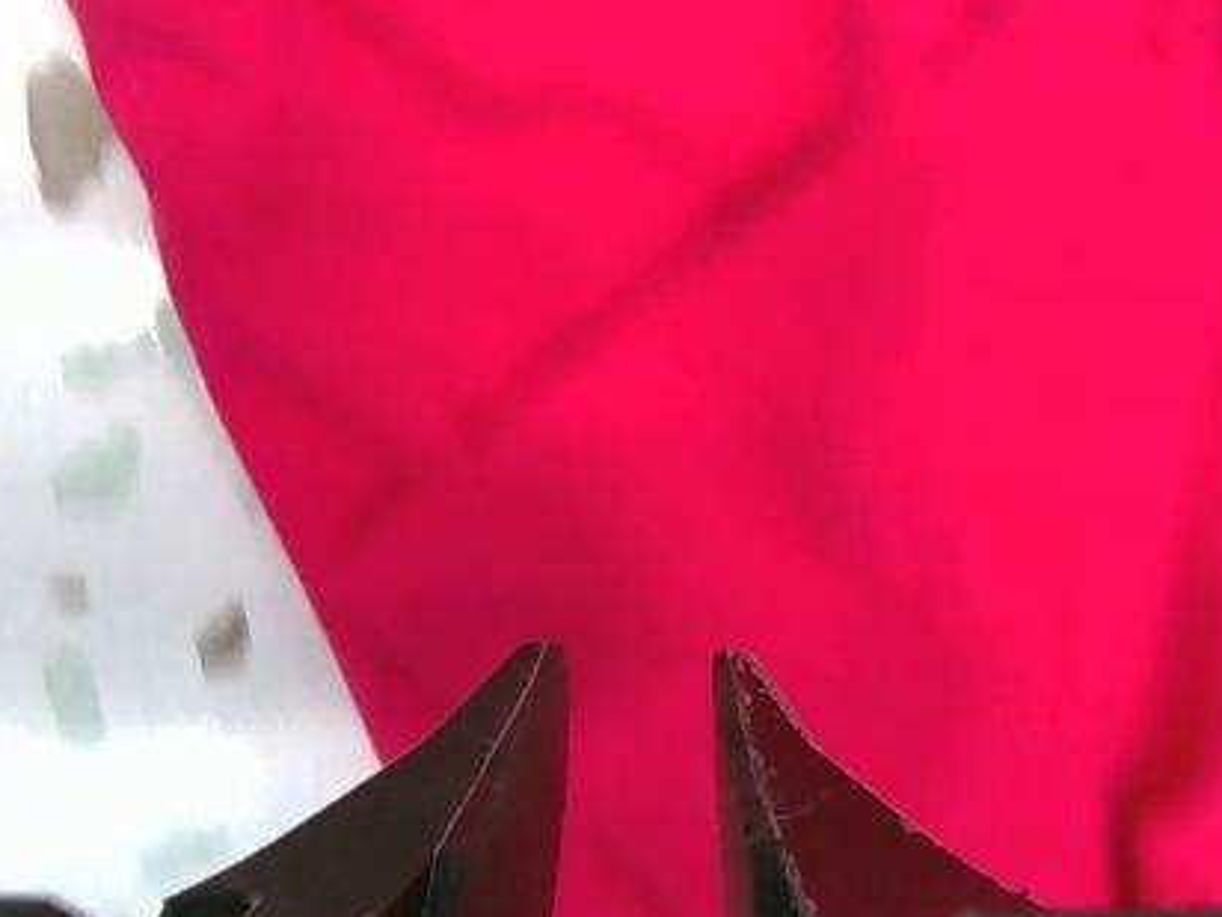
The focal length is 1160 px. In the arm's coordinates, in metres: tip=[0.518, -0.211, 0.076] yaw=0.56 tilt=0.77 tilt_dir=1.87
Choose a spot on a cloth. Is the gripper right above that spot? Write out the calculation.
Cloth: pixel (882, 238)
Spot straight below the gripper: (581, 597)
Offset right in the picture ≈ 0.052 m
Offset up in the picture ≈ 0.061 m
Picture right, in the arm's axes = (cos(yaw), sin(yaw)) = (cos(0.56), sin(0.56)) = (0.847, 0.531)
Picture up, in the arm's axes = (-sin(yaw), cos(yaw)) = (-0.531, 0.847)
Move = offset right × picture right + offset up × picture up = 0.052 × (0.847, 0.531) + 0.061 × (-0.531, 0.847) = (0.012, 0.079) m
Goal = tip + move = (0.518, -0.211) + (0.012, 0.079) = (0.530, -0.132) m
Length of the move = √(0.012² + 0.079²) = 0.080 m
Lined up (within 0.02 m)? 0.080 ≥ 0.02, so no
